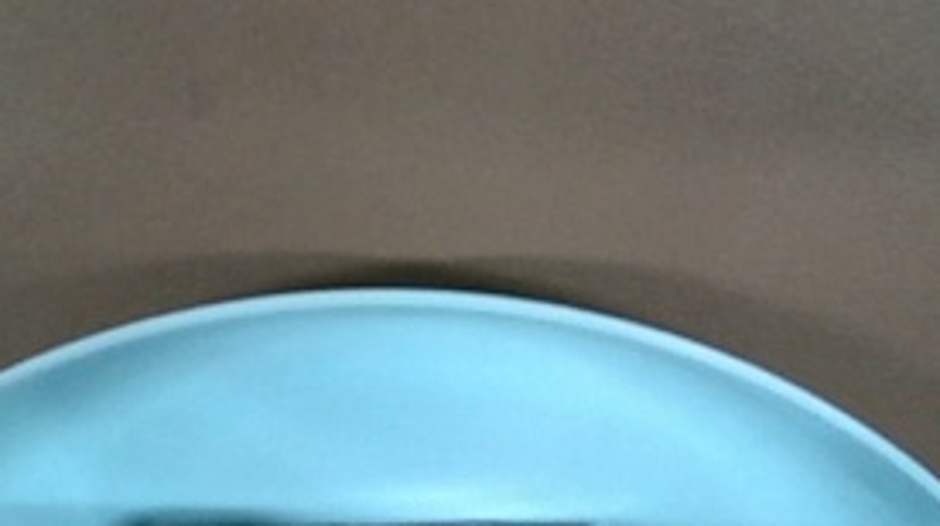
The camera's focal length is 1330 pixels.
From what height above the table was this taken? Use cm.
The camera is at 14.9cm.
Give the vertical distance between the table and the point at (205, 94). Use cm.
Its height is 0.0cm.
